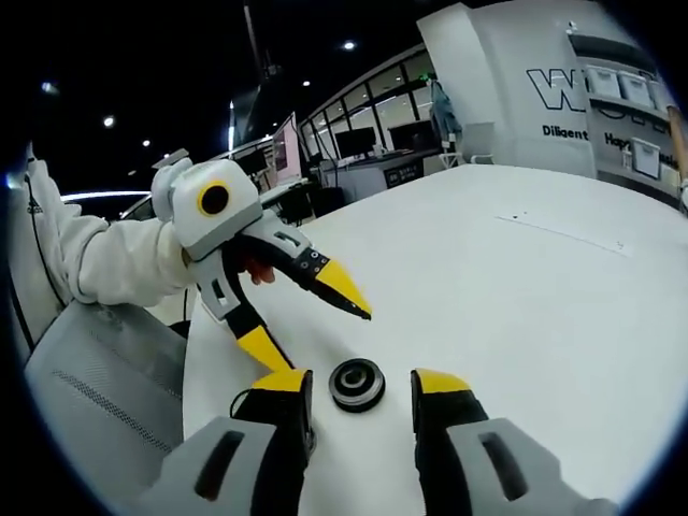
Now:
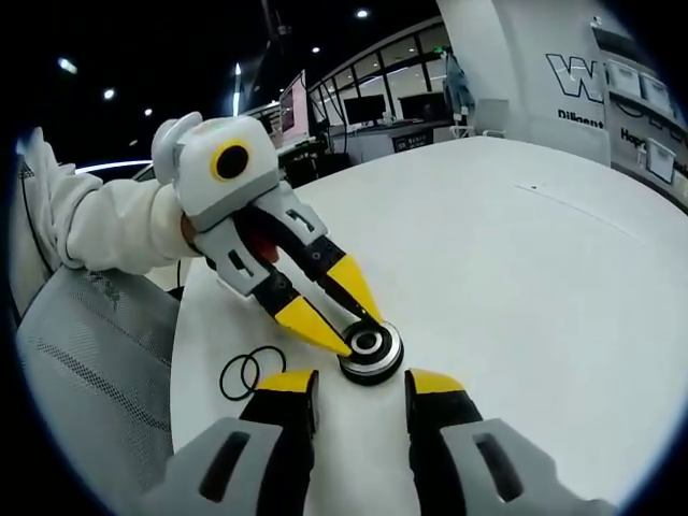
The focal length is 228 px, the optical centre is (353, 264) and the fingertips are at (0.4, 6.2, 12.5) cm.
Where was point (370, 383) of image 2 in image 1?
[359, 410]
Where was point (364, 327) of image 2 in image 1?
[351, 366]
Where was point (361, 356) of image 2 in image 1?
[349, 389]
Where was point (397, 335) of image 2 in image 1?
[378, 372]
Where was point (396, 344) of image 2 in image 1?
[378, 379]
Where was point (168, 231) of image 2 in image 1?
[172, 262]
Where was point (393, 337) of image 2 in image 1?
[376, 373]
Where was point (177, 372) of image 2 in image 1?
[187, 404]
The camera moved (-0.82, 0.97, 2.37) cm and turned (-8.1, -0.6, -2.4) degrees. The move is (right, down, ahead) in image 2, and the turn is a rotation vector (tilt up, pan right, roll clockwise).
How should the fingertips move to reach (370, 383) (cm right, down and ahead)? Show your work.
Same point in image 1: (359, 410)
Lens distortion: too large to triangulate
Depth by eye ≈ 13.0 cm
Right of the camera ≈ 1.1 cm
Down from the camera ≈ 7.5 cm
From the fingertips = (right, down, depth) - fingertips = (1.1, 7.5, 13.0) - (0.4, 6.2, 12.5) = (0.7, 1.3, 0.5) cm
Between the fingers? maybe
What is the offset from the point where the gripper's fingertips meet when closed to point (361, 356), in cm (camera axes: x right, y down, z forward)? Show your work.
Same point in image 1: (349, 389)
Lens distortion: too large to triangulate
Depth by eye ≈ 13.1 cm
Right of the camera ≈ 0.5 cm
Down from the camera ≈ 5.6 cm
From the fingertips = (right, down, depth) - fingertips = (0.5, 5.6, 13.1) - (0.4, 6.2, 12.5) = (0.1, -0.6, 0.6) cm
Between the fingers? maybe
